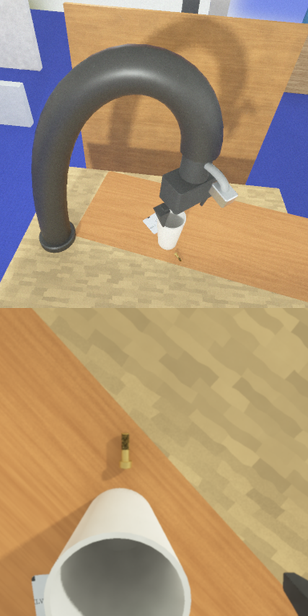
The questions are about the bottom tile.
Input: After a 9.8 centimetres push forward along its pointing axis, is the end effector still shy of the bolt?
Output: yep
Input: The cup closer than 8 centimetres to the fingertips?
Output: nope
Input: Please give the horizontal and the vertical move that line up the jaws with the bolt. Use centimetres.
Output: left 0.6 centimetres, up 1.4 centimetres
